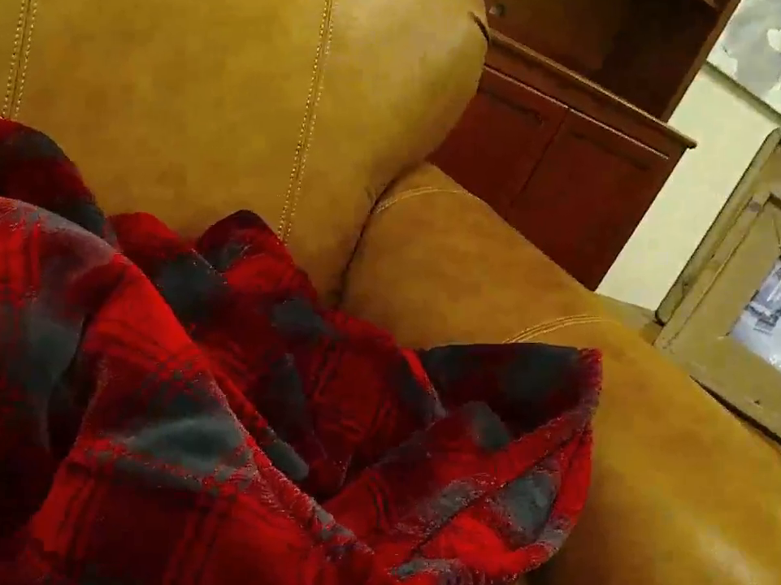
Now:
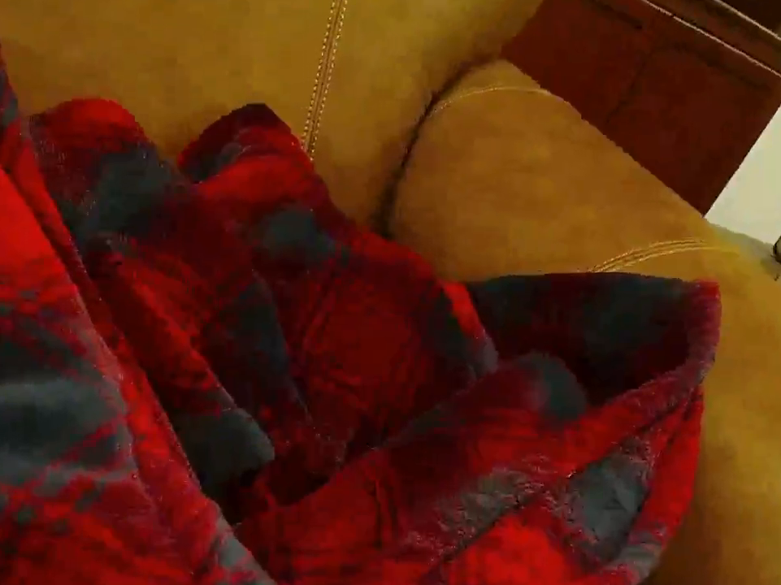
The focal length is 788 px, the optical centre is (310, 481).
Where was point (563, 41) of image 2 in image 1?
[477, 135]
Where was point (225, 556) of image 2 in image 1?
[320, 517]
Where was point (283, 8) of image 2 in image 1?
[263, 133]
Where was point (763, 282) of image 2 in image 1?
[640, 346]
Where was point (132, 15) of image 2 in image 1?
[148, 138]
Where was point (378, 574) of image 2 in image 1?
[380, 551]
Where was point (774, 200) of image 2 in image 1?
[657, 269]
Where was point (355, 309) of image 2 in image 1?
[345, 373]
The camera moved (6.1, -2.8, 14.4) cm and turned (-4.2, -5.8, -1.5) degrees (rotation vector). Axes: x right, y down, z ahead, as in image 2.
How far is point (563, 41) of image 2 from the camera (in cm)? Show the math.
In image 1: (477, 135)
Lens distortion: too large to triangulate
Depth ≈ 147.2 cm
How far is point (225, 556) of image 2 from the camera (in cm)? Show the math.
In image 1: (320, 517)
Lens distortion: small
Without the rotation = (320, 517) rotated by (4.2, 5.8, 1.5) degrees = (400, 461)
Parallax in x = 400 - 225 = 175 px
Pixels from centre = 400 - 310 = 90 px
Depth = (focal length × move right - pixels from centre × move ahead) / parallax = (788 × 6.1 - 90 × 14.4) / 175 = (4806.8 - 1296) / 175 = 3510.8 / 175 = 20.1 cm
